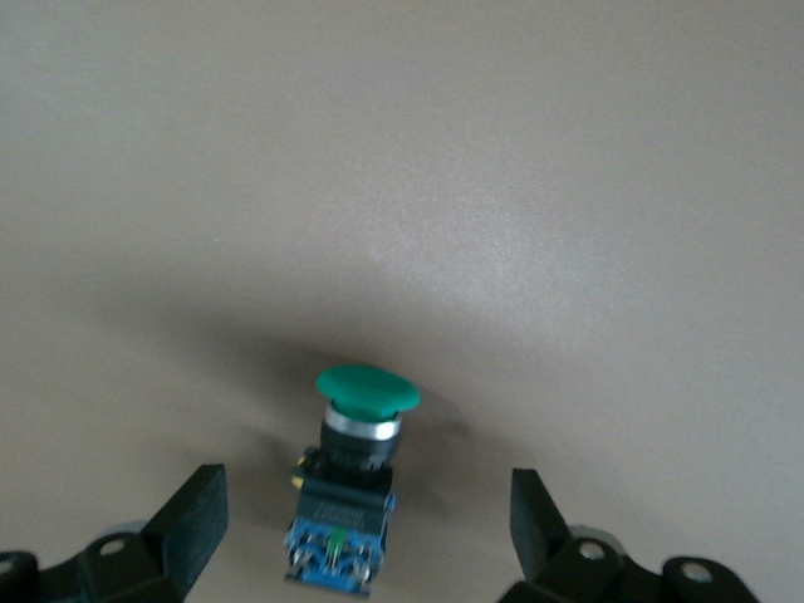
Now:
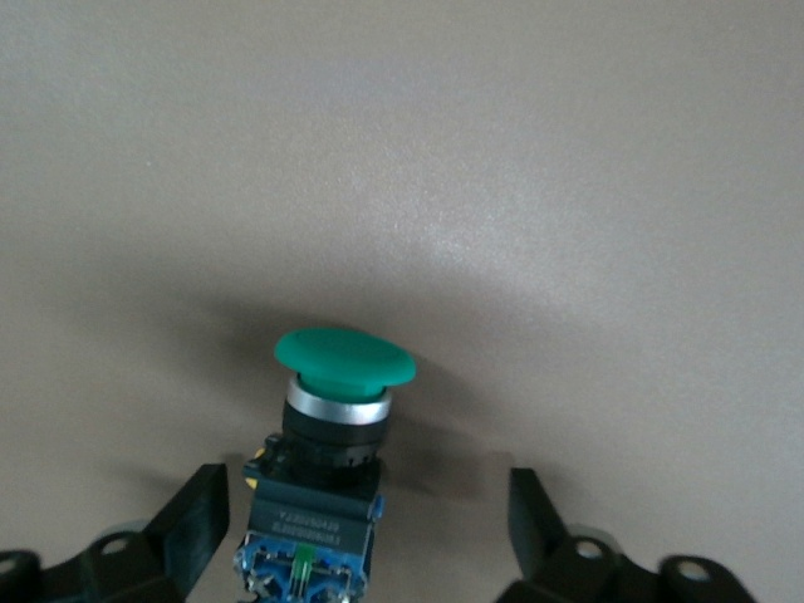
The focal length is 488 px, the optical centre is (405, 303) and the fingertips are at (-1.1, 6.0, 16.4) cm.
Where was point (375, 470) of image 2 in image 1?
[390, 473]
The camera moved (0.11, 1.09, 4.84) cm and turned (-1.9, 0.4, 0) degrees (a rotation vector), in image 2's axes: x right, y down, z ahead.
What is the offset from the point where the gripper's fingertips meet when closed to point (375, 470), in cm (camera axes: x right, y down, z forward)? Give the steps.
Same point in image 1: (390, 473)
Lens distortion: small
With the camera's turn undone = (390, 473) rotated by (1.9, -0.4, 0) degrees = (387, 455)
Disparity in y = 455 - 470 = -15 px
Pixels from centre = 455 - 303 = 152 px
Depth = (focal length · move down - pixels from centre · move ahead) / disparity = (488 · 1.09 - 152 · 4.84) / (-15) = (531.92 - 735.68) / (-15) = -203.76 / (-15) = 13.6 cm
Right of the camera = (x - centre x) · depth / focal length = (375 - 405) · 13.6 / 488 = -0.8 cm
Down from the camera = (y - centre y) · depth / focal length = (470 - 303) · 13.6 / 488 = 4.7 cm
Offset = (right, down, depth) - fingertips = (-0.8, 4.7, 13.6) - (-1.1, 6.0, 16.4) = (0.3, -1.3, -2.8) cm
Between the fingers? maybe
